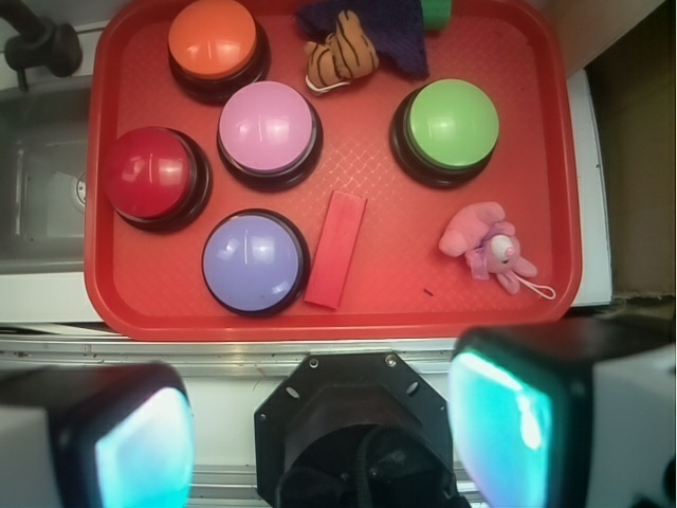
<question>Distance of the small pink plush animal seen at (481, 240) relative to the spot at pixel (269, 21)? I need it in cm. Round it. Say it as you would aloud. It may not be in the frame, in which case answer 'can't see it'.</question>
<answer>Twenty-six centimetres.</answer>
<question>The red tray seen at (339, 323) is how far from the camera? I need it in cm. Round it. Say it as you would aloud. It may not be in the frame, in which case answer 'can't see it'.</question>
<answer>Twenty-eight centimetres.</answer>
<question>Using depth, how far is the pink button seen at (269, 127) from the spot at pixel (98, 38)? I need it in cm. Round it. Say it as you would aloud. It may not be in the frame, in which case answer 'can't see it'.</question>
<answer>Nineteen centimetres.</answer>
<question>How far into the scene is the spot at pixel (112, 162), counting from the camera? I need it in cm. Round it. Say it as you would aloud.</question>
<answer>Twenty-seven centimetres.</answer>
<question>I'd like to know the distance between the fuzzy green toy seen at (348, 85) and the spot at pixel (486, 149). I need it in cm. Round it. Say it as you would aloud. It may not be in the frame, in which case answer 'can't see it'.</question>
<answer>can't see it</answer>
